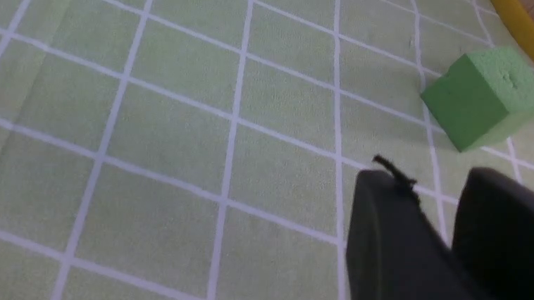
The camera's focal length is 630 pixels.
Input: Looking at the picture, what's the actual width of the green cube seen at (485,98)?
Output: Roughly 5.1 cm
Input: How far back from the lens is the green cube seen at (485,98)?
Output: Roughly 29.8 cm
